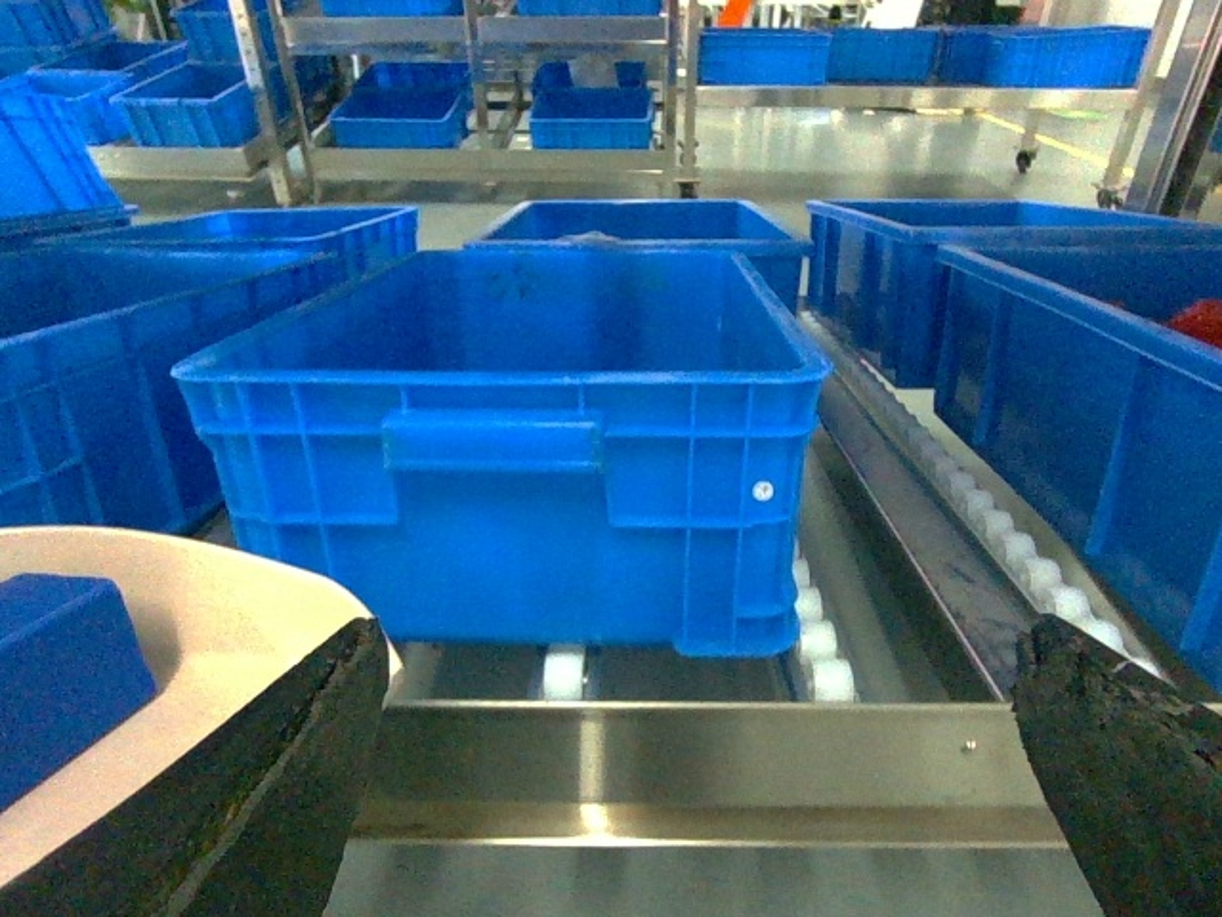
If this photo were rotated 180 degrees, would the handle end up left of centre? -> no
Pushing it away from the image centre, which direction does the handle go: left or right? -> left
